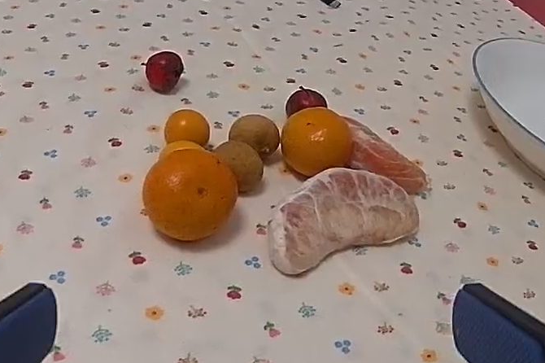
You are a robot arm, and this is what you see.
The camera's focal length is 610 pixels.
Once the picture is rotated 180 degrees, which would have the smaller top-origin y pixel value, the small orange at (184, 125) or the peeled pomelo wedge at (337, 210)?
1) the small orange 2) the peeled pomelo wedge
2)
Which direction should the orange fruit at (189, 191) be nudged, left or right, to bring it sideways toward the peeled pomelo wedge in the picture?
1) right 2) left
1)
After swapping the positions of the peeled pomelo wedge and the orange fruit at (189, 191) in an editor, which side of the peeled pomelo wedge is the orange fruit at (189, 191) on, right or left?
1) left 2) right
2)
